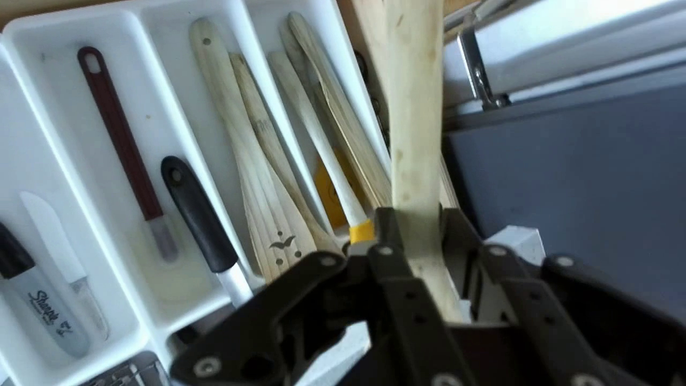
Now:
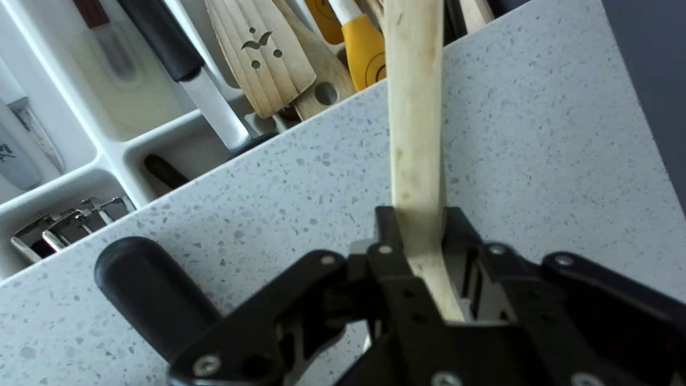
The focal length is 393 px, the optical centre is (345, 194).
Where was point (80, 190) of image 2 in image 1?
[125, 364]
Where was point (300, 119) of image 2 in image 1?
hidden
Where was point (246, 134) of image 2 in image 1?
hidden
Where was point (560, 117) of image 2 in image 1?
hidden
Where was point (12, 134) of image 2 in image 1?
[71, 309]
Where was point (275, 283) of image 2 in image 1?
on the gripper
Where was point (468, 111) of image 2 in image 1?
hidden
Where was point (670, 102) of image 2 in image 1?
hidden
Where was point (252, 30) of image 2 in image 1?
[279, 233]
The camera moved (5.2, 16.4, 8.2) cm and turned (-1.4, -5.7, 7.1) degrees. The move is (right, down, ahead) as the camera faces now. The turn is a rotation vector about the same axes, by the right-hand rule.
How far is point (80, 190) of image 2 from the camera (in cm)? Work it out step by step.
In image 1: (125, 364)
Lens distortion: small
Corrected for the turn = (125, 364) rotated by (1.4, 5.7, -7.1) degrees = (196, 367)
Disparity in y = 367 - 190 = 177 px
Pixels from centre = 367 - 194 = 173 px
Depth = (focal length * move down - pixels from centre * move ahead) / disparity = (393 * 16.4 - 173 * 8.2) / 177 = (6445.2 - 1418.6) / 177 = 5026.6 / 177 = 28.4 cm
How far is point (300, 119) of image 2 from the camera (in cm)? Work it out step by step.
In image 1: hidden, so can't triangulate
Depth by eye ≈ 32.4 cm
